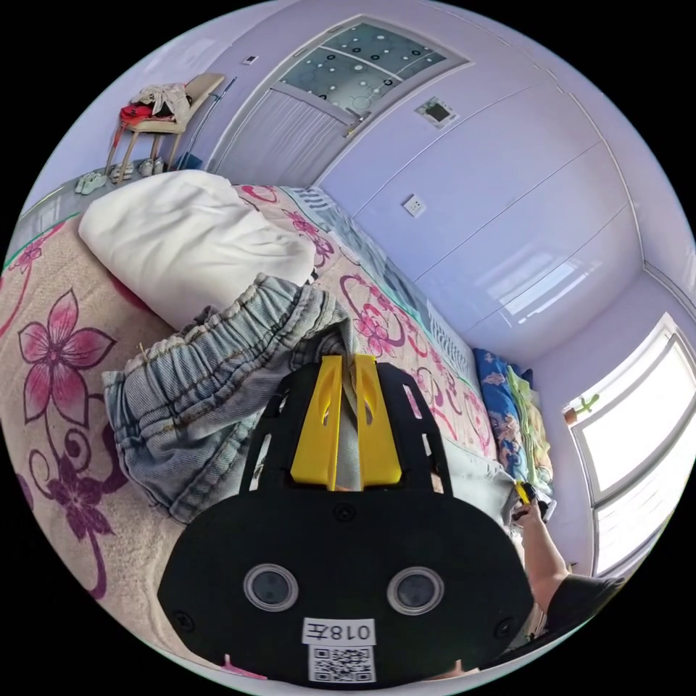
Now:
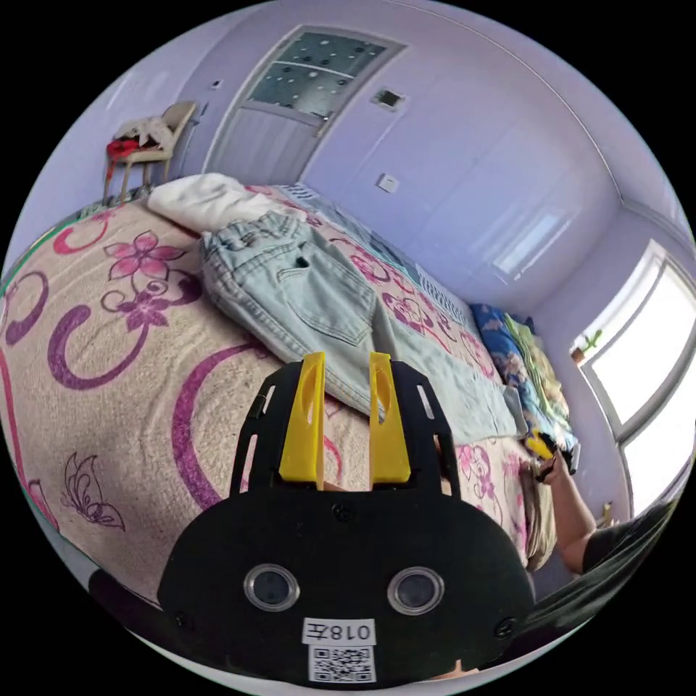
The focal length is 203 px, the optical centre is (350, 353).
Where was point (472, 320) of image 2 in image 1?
[474, 370]
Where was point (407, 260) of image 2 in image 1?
[419, 297]
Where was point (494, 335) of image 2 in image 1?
[494, 391]
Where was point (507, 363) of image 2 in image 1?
[504, 427]
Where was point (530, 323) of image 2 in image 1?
[529, 377]
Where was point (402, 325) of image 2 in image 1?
hidden
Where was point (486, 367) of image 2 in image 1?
[483, 435]
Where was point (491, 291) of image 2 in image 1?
[497, 337]
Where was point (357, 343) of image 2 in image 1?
hidden
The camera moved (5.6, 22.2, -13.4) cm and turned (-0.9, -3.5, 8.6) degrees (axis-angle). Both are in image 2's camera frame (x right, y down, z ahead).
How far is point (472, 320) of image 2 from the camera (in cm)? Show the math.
In image 1: (474, 370)
Lens distortion: too large to triangulate
Depth ≈ 150.3 cm
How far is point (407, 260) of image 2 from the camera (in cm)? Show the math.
In image 1: (419, 297)
Lens distortion: too large to triangulate
Depth ≈ 137.6 cm
